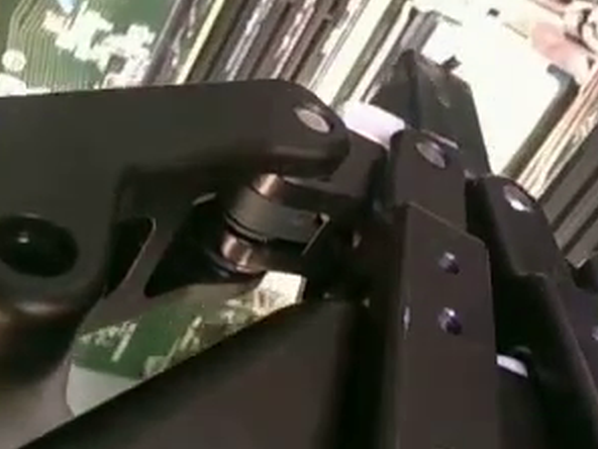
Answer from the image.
### How do pixel x=104, y=263 and pixel x=196, y=130 compare, which is closer to the camera?
Pixel x=104, y=263 is in front.

### Camera-to-pixel x=518, y=207 range?
Approximately 12.0 cm.

### Find the distance between pixel x=437, y=314 and the camera.
The depth is 8.2 cm.

